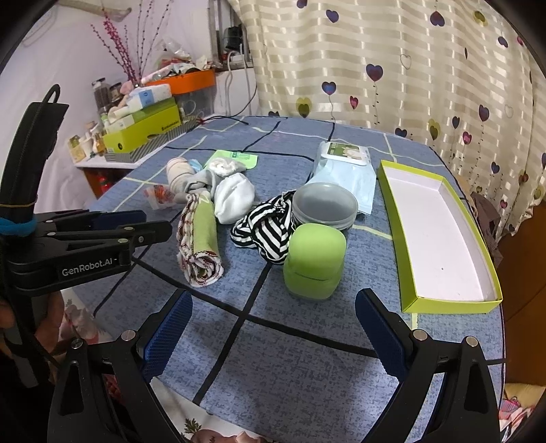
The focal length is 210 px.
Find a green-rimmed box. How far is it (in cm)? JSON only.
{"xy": [446, 270], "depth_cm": 20.0}
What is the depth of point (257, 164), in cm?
39.6
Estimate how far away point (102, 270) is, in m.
0.088
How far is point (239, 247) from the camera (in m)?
0.242
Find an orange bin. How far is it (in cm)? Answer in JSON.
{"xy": [183, 83], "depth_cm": 57.4}
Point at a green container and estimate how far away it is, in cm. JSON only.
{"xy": [313, 263], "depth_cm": 15.9}
